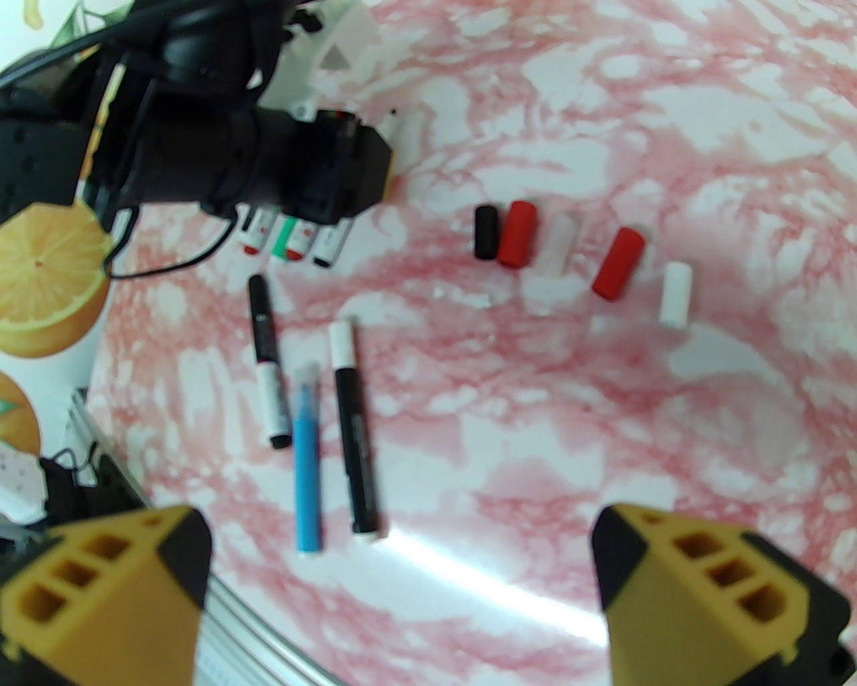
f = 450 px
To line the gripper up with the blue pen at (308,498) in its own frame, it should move 6.4cm to the left and 14.4cm down.
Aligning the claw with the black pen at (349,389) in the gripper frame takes 3.5cm to the left and 7.9cm down.
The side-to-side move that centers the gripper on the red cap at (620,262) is 10.8cm to the right.
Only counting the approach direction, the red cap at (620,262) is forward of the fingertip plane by 14.0cm.
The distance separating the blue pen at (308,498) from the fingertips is 20.6cm.
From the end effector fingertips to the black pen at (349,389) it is 19.0cm.
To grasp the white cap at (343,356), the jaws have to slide left.
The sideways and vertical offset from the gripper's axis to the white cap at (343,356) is 3.9cm to the left and 6.4cm down.
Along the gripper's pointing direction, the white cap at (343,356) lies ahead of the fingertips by 18.6cm.
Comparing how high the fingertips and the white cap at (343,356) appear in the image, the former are lower.
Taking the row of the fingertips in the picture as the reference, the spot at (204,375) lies above it.
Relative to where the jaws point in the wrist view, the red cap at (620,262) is 1.7cm up.
